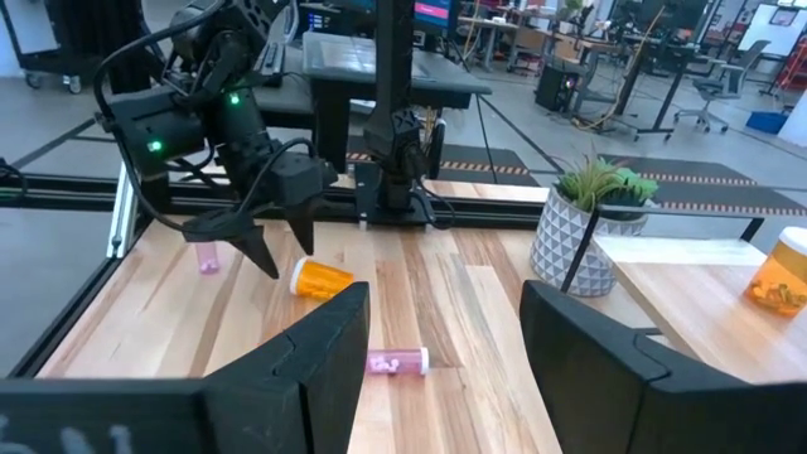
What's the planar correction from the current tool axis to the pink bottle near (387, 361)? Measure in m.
To center the pink bottle near (387, 361) on the tool axis, the gripper moves 0.036 metres left and 0.223 metres down.
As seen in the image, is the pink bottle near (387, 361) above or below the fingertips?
In the image, the pink bottle near (387, 361) is below the fingertips.
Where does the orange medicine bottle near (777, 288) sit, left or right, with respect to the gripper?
Right.
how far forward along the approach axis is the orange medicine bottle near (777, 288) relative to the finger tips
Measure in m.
Roughly 0.213 metres ahead of the tips.
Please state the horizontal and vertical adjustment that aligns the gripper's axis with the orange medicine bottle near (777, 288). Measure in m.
Move the gripper 0.302 metres right and 0.116 metres down.
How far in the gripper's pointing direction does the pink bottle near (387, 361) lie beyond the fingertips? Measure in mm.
The pink bottle near (387, 361): 253 millimetres.
